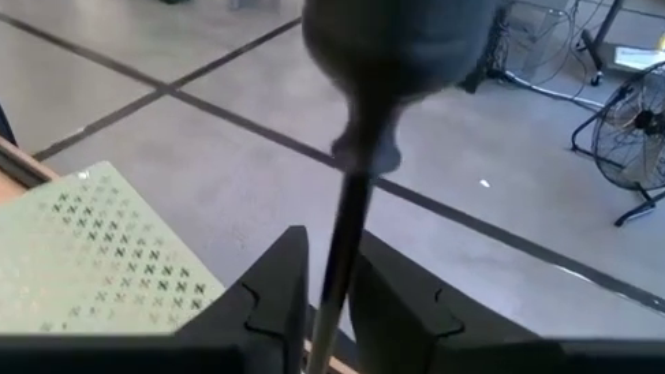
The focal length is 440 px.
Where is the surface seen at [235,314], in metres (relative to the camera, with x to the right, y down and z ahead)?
(-0.014, 0.018, 0.063)

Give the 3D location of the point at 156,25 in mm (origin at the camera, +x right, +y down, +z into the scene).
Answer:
(-1176, -1080, 2815)

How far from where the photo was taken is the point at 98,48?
2.502 meters

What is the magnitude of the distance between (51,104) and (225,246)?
127.3cm

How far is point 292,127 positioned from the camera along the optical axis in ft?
6.931

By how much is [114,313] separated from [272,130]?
6.124ft

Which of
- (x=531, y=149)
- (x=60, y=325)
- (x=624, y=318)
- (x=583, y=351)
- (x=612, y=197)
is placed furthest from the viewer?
(x=531, y=149)

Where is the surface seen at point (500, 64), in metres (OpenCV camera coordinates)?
(0.966, -0.713, 2.654)

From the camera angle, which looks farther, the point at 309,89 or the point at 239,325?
the point at 309,89

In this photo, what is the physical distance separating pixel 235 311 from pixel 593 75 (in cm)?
321.1

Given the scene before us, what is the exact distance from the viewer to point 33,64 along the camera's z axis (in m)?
2.273

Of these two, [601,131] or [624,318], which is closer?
[624,318]

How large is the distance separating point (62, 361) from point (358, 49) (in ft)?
0.188

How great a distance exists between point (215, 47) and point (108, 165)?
99.98 inches

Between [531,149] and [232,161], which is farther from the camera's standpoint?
[531,149]

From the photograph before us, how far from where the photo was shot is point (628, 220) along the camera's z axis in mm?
1905

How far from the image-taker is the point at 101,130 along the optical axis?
6.311 ft

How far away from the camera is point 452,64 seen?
0.074 metres

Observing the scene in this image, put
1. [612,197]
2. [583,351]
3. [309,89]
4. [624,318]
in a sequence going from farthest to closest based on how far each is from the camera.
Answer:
[309,89] → [612,197] → [624,318] → [583,351]

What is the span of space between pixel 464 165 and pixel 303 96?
886mm

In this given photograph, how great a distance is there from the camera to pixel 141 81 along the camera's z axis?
2.280 m

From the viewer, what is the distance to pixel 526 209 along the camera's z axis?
1.880 m

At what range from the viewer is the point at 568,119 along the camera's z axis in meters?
2.468
